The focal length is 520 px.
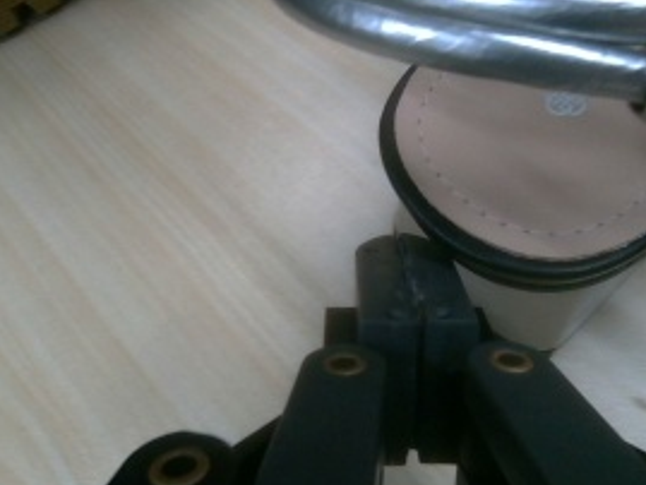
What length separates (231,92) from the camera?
0.566 feet

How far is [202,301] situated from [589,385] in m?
0.100

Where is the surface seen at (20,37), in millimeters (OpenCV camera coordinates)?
(-114, -78, 203)

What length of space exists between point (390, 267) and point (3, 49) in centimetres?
18.9

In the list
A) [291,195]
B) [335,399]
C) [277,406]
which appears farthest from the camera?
[291,195]

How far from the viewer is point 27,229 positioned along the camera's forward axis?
16.6cm

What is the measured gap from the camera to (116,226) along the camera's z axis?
160mm

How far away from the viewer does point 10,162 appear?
179 millimetres

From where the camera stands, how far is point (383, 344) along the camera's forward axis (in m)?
0.077

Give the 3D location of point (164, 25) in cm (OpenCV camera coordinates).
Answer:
(-5.7, -7.8, 19.1)

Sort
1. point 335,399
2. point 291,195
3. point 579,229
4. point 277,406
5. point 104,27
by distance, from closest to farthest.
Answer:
point 335,399 → point 579,229 → point 277,406 → point 291,195 → point 104,27

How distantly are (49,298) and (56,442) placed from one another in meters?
0.041

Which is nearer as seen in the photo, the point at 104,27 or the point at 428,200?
the point at 428,200

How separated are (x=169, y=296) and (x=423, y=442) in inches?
3.61

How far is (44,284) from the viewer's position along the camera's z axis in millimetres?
157

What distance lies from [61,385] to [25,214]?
0.058m

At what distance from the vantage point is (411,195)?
0.286ft

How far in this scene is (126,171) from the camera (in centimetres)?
16.8

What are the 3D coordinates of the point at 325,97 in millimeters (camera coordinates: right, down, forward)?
(1, -46, 165)

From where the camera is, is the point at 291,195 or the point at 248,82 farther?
the point at 248,82

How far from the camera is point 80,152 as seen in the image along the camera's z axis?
0.572 feet

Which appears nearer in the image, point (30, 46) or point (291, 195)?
point (291, 195)

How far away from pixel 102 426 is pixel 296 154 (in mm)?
91
